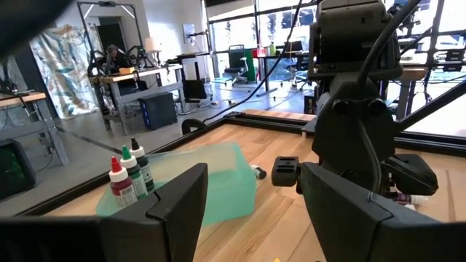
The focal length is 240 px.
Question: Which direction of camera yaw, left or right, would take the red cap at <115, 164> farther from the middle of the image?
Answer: right

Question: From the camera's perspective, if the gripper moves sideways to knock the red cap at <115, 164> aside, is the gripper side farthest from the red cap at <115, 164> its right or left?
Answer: right

